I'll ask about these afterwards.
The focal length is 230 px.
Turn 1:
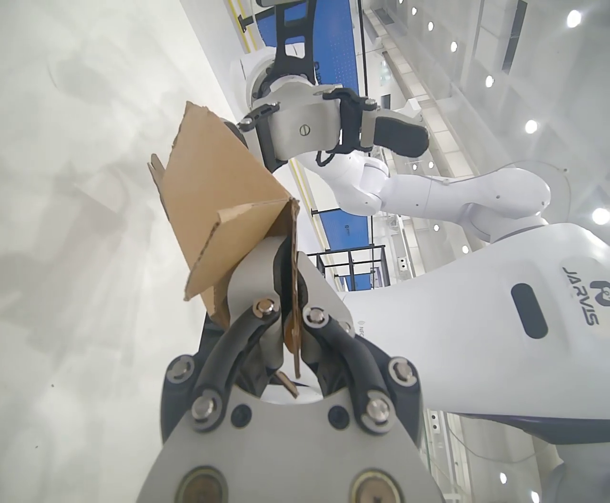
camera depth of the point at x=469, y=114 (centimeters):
422.6
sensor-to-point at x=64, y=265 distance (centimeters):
18.7
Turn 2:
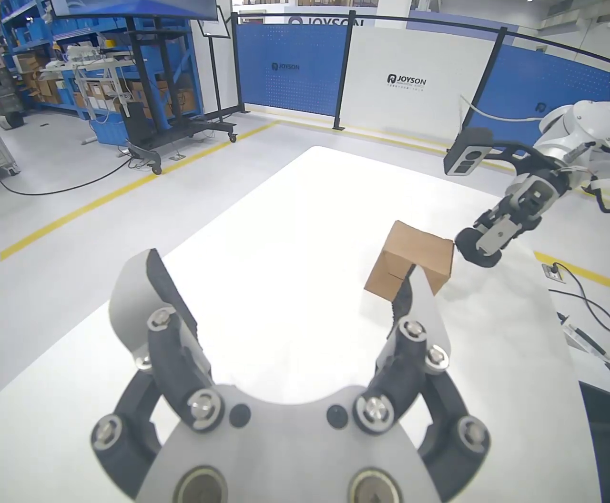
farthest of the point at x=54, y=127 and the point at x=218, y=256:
point at x=54, y=127
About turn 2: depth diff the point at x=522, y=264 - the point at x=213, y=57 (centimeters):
-204.9
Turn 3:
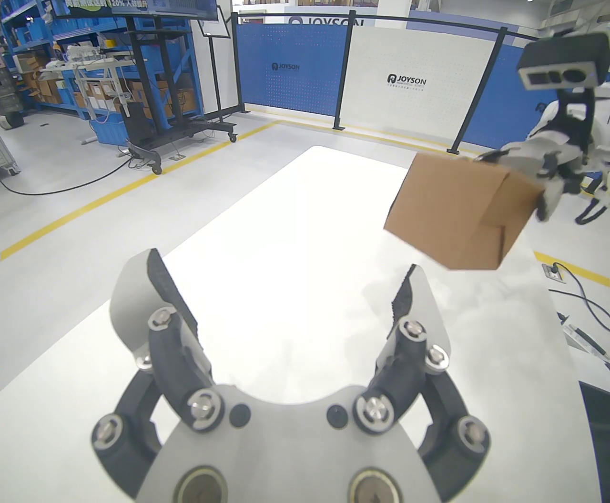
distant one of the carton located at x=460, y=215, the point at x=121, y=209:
point at x=121, y=209
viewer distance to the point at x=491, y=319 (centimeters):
31.8
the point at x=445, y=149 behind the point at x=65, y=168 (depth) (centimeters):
63.2
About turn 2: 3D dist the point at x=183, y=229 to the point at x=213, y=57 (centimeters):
237.9
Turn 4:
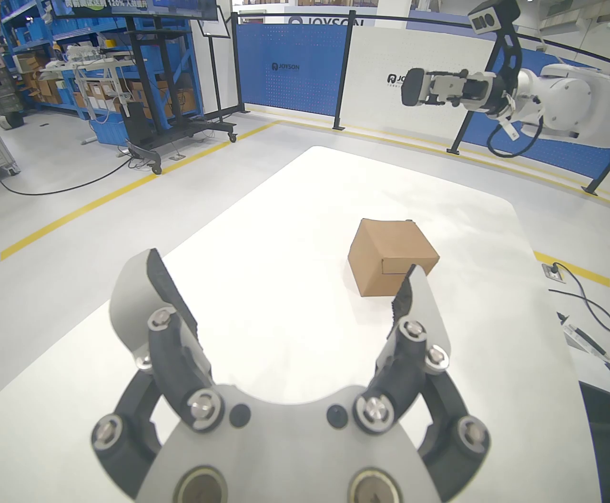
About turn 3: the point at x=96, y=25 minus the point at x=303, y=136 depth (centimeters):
-110.3
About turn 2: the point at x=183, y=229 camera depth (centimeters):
135.3
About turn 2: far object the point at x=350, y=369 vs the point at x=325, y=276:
point at x=325, y=276
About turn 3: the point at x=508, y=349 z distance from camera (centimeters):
28.3
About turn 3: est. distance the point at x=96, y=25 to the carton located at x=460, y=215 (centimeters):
292.6
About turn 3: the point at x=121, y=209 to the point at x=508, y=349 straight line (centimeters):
190.9
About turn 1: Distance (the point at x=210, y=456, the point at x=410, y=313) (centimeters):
38.7
